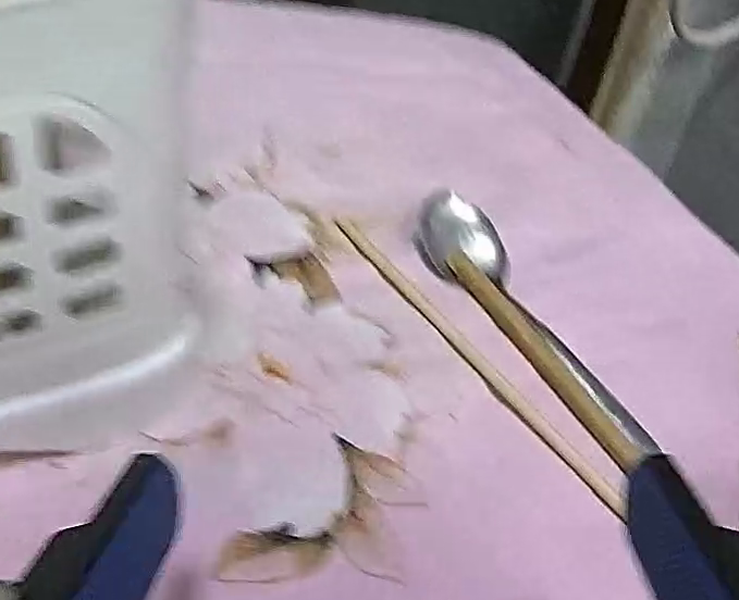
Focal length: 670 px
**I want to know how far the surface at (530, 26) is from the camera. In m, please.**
1.222 metres

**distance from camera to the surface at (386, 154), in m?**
0.329 metres

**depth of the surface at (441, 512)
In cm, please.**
18.5 centimetres

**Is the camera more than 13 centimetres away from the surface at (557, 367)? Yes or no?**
yes

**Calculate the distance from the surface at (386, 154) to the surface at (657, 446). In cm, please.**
19.2 centimetres

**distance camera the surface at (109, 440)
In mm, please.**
181 millimetres

